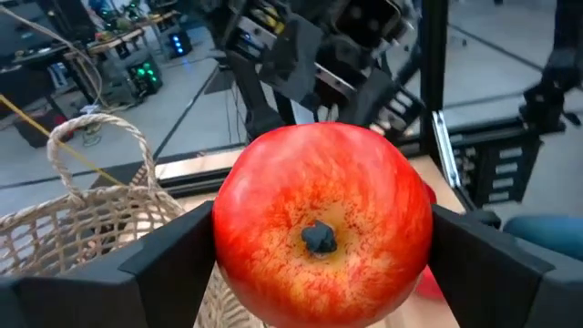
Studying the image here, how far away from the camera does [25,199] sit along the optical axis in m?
2.769

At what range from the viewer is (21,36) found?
137.99 inches

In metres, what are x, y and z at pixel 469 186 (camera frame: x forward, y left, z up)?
(0.715, -0.429, -0.047)

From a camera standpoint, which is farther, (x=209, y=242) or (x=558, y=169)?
(x=558, y=169)

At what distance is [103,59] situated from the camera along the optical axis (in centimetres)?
412.6

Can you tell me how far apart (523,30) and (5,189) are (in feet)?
19.760

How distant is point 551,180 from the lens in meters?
1.552

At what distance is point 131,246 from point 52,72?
5.182 m

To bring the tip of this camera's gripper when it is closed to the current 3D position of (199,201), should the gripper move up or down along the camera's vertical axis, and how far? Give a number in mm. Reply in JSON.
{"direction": "down", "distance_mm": 65}

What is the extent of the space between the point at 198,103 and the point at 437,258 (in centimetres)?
414.8

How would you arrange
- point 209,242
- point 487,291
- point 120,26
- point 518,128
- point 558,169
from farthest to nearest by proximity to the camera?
point 120,26, point 558,169, point 518,128, point 209,242, point 487,291

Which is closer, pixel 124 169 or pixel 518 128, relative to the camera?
pixel 518 128

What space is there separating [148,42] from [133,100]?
1347 millimetres

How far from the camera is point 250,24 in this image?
0.236 m

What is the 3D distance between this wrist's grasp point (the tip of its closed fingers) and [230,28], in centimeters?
19.3

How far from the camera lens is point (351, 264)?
8.2 centimetres

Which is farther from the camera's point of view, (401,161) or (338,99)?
(338,99)

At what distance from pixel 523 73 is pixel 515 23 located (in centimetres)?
151.3

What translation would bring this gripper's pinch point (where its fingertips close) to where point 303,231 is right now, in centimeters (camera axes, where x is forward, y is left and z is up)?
(-2.8, 0.7, 0.1)

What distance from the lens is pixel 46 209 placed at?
397 mm

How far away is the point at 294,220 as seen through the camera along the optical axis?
8.3 cm

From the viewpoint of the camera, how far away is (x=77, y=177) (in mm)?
2939

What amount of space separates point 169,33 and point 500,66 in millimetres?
5129

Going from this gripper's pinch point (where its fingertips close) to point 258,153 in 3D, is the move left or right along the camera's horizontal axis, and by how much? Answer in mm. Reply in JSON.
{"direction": "left", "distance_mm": 21}

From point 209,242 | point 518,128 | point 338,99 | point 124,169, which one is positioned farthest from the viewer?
point 124,169

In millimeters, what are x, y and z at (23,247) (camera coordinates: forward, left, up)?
(391, 363, -108)

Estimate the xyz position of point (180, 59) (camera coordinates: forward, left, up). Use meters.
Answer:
(5.548, 2.139, 2.027)
